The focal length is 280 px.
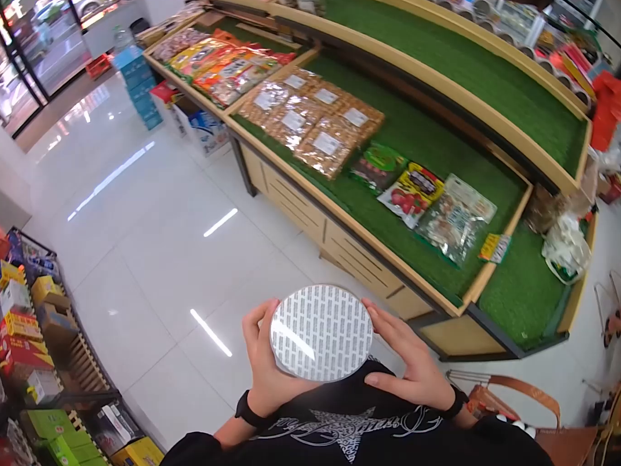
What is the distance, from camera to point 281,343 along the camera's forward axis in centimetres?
25.2

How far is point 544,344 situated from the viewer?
72.5 cm

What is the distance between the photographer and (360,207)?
37.34 inches

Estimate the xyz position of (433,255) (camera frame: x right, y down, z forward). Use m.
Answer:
(0.409, 0.080, 0.869)

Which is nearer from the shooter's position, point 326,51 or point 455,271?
point 455,271

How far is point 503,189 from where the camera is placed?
35.11 inches

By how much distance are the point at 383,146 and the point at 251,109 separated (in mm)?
555

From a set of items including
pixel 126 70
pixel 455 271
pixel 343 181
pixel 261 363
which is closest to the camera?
pixel 261 363

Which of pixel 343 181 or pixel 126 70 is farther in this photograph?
pixel 126 70

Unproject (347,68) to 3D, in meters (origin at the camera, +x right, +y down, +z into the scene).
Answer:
(0.165, -0.751, 1.108)

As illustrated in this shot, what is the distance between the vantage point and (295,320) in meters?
0.253

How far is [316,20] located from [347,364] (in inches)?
37.82

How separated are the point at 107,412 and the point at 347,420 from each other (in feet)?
4.648

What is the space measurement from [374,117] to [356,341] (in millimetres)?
948

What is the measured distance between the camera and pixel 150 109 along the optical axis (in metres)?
1.769

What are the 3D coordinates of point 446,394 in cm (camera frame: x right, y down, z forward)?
(16.1, 19.7, 26.6)

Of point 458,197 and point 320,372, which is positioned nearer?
point 320,372

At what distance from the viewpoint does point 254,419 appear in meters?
0.298

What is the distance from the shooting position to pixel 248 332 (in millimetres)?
300

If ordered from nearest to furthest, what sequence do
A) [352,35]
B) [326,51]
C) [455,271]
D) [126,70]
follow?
1. [352,35]
2. [455,271]
3. [326,51]
4. [126,70]

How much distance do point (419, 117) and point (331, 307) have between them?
3.275 ft

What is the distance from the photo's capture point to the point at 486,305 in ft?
2.776

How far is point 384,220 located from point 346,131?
34.6cm
